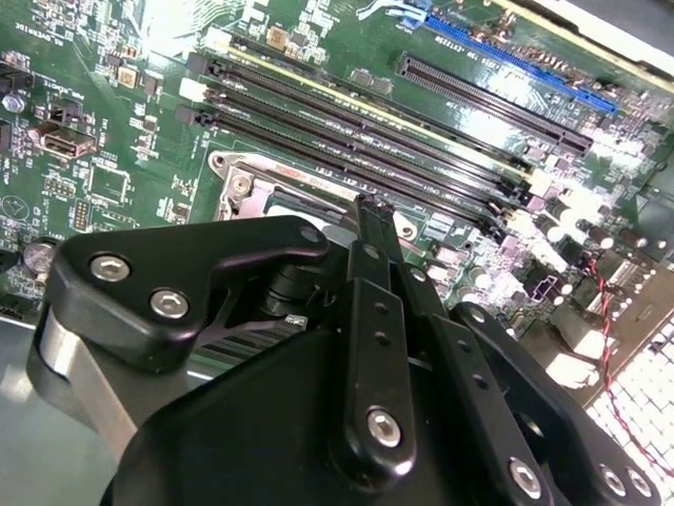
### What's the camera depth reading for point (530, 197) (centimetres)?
18 cm

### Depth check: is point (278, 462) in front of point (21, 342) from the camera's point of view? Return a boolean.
True

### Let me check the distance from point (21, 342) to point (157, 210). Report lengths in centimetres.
10 cm

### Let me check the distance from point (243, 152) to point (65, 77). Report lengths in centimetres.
8 cm

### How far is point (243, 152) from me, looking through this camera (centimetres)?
18 cm

